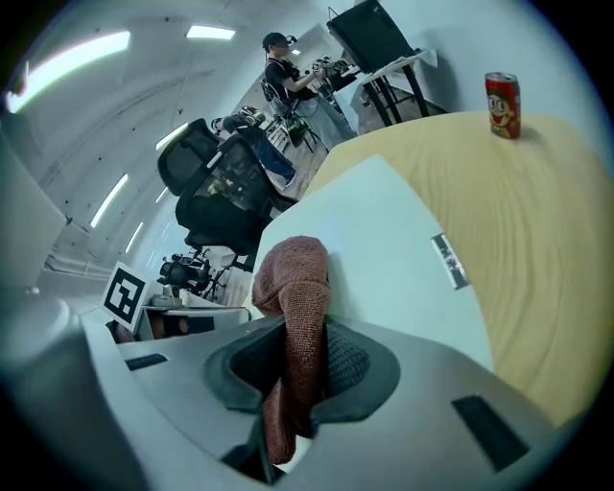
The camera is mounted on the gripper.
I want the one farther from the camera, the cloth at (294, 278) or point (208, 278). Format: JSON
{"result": "point (208, 278)"}
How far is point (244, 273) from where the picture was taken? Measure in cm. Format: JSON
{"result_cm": 215.6}
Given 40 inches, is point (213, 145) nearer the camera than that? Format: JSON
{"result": true}
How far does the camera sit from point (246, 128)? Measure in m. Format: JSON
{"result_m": 1.808}
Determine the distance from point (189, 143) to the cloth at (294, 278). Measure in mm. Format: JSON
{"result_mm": 623}
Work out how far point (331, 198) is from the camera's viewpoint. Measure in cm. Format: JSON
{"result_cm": 17.9}
